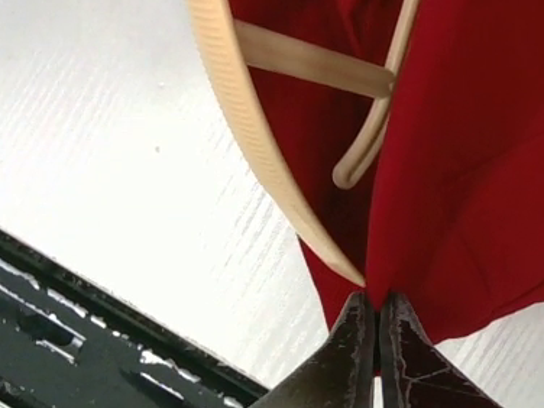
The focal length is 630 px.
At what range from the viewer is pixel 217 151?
255 mm

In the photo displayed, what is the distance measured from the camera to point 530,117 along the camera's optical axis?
8.57 inches

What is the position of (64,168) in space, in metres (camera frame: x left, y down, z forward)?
(0.080, -0.014, 0.267)

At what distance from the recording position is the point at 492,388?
0.23m

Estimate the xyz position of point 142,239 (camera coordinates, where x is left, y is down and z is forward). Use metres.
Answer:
(0.049, 0.014, 0.258)

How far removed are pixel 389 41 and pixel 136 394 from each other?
164mm

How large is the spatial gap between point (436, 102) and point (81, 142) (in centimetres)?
14.2

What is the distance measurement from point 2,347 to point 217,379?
8.7cm

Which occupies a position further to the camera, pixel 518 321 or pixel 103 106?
pixel 103 106

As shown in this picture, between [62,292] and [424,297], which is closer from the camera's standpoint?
[424,297]

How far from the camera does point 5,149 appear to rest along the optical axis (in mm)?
273

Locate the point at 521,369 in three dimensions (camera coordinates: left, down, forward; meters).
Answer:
(-0.095, 0.063, 0.223)

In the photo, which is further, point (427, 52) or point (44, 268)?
point (44, 268)

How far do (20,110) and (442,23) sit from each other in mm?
170

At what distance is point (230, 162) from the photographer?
254 millimetres

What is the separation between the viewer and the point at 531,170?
0.708 ft

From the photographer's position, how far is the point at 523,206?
0.709 ft

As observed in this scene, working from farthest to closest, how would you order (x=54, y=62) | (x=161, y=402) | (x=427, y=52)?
1. (x=54, y=62)
2. (x=161, y=402)
3. (x=427, y=52)

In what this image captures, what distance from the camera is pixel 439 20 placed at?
0.21 m

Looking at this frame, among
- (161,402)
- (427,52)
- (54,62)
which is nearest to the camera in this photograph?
(427,52)

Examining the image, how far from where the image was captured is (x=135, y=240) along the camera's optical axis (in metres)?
0.26

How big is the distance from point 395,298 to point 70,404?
17.4cm

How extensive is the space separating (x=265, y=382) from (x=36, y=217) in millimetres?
112
